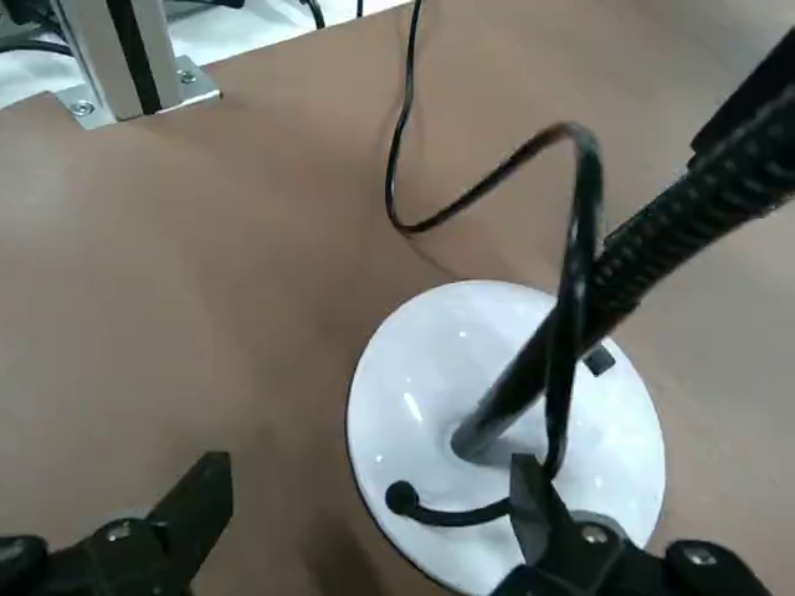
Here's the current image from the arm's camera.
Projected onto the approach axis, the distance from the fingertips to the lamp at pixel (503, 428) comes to 0.6 centimetres.
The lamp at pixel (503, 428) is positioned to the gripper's right.
